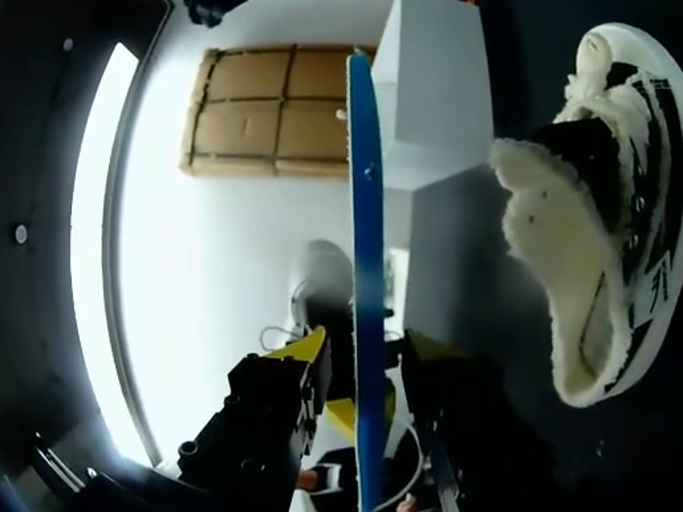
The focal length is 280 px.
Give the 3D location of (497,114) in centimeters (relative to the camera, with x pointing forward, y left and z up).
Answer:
(29.5, -20.6, 18.5)

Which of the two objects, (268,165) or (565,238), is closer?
(565,238)

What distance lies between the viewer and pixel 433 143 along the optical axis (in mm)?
311

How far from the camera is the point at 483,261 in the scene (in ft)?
1.137

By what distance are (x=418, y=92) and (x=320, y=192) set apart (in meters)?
1.225

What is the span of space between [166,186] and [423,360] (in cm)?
187.6

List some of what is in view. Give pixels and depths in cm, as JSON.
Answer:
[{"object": "shoe", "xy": [606, 223], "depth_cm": 6.9}, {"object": "insole", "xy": [364, 223], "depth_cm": 8.0}]

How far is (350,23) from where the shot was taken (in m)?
1.332

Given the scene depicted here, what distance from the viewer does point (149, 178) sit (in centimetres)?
149.3

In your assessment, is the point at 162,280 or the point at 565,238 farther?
the point at 162,280

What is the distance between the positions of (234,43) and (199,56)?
275 mm

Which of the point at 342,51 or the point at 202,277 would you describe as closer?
the point at 342,51

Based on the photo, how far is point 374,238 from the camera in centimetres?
8.0

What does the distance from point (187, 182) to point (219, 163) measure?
30.3cm

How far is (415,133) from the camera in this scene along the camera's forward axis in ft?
1.009

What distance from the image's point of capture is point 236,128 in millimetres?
1356

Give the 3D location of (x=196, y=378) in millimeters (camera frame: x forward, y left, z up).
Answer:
(1614, 1001, -854)

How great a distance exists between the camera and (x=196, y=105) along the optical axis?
52.63 inches
